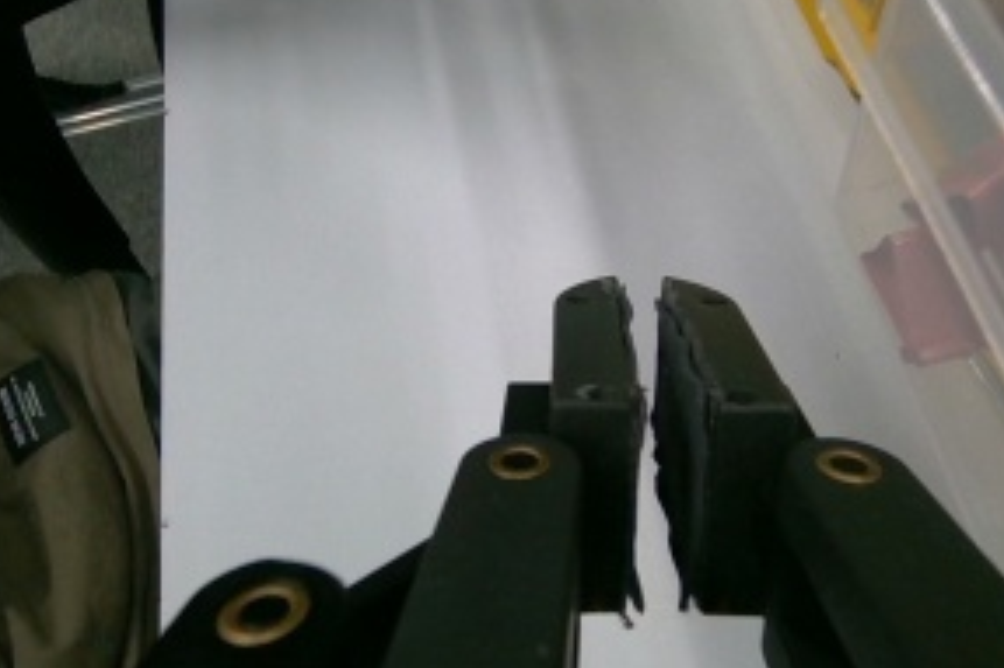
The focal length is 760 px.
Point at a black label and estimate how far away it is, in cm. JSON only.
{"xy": [26, 403], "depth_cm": 36.5}
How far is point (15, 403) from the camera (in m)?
0.366
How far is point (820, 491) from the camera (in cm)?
6.8
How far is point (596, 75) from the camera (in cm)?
34.8
